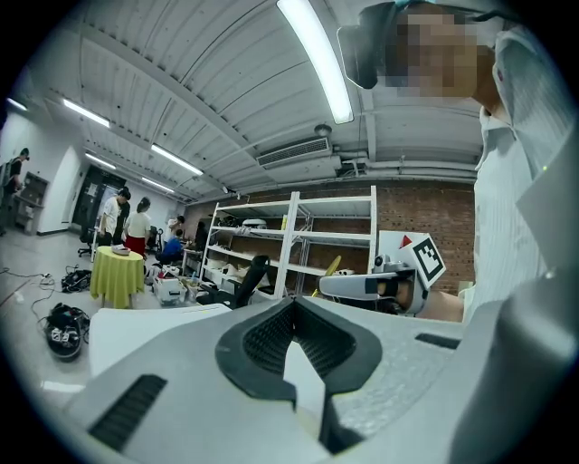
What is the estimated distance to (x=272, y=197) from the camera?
118.72 inches

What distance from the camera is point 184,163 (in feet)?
7.357

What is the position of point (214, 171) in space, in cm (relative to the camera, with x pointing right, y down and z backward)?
(-207.4, -158.8, -330.9)

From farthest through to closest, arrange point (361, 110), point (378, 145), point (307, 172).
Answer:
point (307, 172) → point (378, 145) → point (361, 110)

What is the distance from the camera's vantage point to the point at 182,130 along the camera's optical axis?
5.998 ft

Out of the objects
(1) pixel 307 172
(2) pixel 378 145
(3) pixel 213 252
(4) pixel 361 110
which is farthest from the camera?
(3) pixel 213 252

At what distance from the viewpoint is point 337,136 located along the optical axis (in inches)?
69.17

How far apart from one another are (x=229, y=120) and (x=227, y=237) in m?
2.563

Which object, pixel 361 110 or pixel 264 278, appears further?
pixel 264 278

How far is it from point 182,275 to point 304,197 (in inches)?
140.96

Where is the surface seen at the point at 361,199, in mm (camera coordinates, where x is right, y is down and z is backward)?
(787, -334, -1413)

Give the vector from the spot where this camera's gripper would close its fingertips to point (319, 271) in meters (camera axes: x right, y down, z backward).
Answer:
(0.320, 0.418, -1.387)

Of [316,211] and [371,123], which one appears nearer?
[371,123]

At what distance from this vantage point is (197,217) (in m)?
4.694

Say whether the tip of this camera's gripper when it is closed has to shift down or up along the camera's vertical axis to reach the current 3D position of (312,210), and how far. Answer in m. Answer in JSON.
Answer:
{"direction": "up", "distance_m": 0.346}

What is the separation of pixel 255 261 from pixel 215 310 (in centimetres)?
80.3

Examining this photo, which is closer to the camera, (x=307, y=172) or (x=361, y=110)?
(x=361, y=110)

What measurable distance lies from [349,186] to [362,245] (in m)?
1.045

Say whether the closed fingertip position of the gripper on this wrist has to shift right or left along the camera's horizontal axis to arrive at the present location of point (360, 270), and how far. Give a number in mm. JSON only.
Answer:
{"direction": "right", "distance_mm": 990}

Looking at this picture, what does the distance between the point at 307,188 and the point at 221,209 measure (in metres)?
1.862

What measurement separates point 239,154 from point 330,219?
88.08 inches

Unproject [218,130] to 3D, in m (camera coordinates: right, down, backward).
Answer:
(-1.105, -1.512, -1.687)

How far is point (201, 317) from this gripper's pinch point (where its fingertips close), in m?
0.664

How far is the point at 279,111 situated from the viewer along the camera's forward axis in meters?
1.523

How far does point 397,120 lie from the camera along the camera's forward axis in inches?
47.23

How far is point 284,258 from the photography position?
1.699 metres

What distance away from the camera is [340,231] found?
2.091 metres
